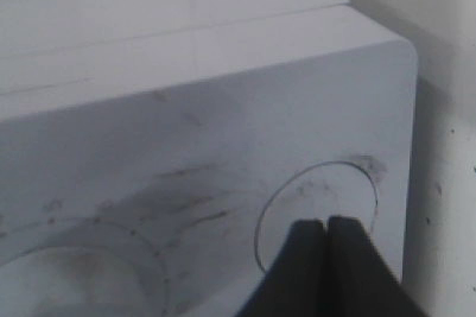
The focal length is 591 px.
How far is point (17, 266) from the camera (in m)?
0.112
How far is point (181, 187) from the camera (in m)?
0.126
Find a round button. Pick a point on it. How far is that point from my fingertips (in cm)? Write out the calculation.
Where the fingertips would meet: at (324, 263), depth ~ 12.0 cm
Round button: at (322, 189), depth ~ 14.6 cm
Ahead = object depth - fingertip depth = 14.6 - 12.0 = 2.6 cm
Right of the fingertips ~ 0.0 cm
Down from the fingertips ~ -1.1 cm
Distance = sqrt(ahead**2 + right**2 + down**2) = sqrt(2.6**2 + 0.0**2 + (-1.1)**2) = 2.8 cm
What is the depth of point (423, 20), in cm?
17.1
